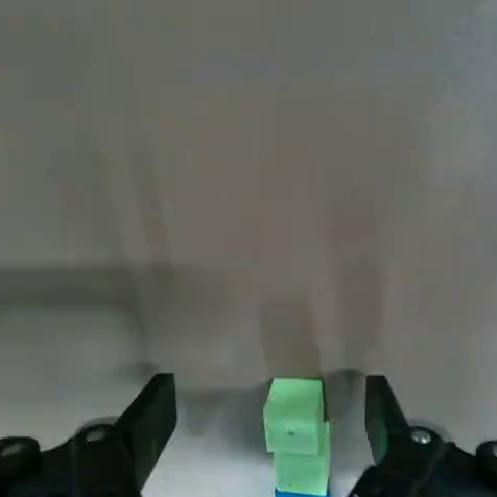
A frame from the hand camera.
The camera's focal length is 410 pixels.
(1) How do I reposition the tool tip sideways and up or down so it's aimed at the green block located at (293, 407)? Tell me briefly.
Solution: Just 0.8 centimetres to the right and 0.4 centimetres down.
